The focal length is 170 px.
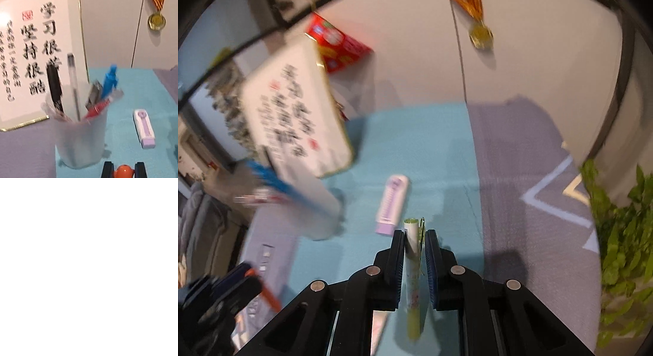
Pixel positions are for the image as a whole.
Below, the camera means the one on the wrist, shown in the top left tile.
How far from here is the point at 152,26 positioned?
0.555 meters

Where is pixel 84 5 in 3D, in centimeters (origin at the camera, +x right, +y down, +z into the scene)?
(-2.7, -28.2, 53.0)

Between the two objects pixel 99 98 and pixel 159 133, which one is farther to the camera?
pixel 159 133

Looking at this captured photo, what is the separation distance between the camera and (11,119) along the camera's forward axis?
283mm

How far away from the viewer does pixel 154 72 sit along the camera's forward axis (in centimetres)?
44.9

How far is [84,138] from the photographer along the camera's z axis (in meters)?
0.189

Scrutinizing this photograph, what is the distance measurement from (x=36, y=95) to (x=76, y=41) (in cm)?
11.7

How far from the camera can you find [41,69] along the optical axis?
0.290 meters

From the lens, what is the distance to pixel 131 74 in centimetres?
43.3

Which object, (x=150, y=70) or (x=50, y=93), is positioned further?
(x=150, y=70)

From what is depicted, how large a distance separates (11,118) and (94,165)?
0.549 ft

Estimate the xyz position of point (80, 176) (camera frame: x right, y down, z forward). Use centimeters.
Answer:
(-1.6, 11.7, 21.3)

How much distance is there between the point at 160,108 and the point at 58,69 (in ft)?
0.700

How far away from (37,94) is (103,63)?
0.405 meters

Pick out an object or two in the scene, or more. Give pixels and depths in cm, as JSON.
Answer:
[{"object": "framed calligraphy board", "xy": [30, 56], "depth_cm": 28.1}, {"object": "frosted pen cup", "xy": [80, 137], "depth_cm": 18.7}, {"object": "medal", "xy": [156, 21], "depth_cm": 54.2}]

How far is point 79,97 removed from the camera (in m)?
0.213

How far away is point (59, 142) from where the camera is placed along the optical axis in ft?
0.647

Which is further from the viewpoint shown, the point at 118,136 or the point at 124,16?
the point at 124,16
